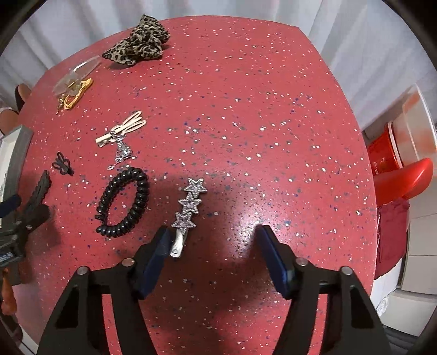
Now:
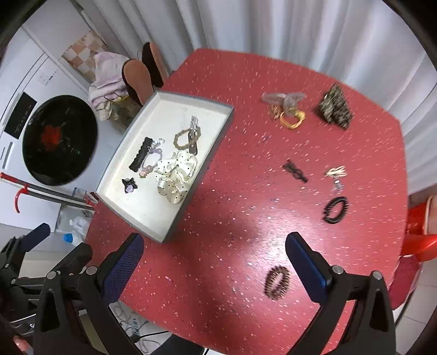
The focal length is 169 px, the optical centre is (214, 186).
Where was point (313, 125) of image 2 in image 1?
[103, 83]
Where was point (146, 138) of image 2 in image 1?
out of view
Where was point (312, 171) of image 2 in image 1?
[83, 150]
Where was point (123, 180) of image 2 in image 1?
out of view
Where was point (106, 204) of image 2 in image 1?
out of view
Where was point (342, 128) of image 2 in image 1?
[154, 60]
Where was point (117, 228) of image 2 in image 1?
out of view
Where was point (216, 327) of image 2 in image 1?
out of view
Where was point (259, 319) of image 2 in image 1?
out of view
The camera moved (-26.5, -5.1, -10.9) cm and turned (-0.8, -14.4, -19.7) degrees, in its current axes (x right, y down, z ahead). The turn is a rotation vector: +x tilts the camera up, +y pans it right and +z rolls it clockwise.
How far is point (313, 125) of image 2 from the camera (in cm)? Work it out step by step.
In image 1: (103, 83)
Lens distortion: too large to triangulate
Depth: about 29.6 cm
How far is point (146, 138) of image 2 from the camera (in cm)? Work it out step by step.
In image 1: out of view, so can't triangulate
Depth: about 33.5 cm
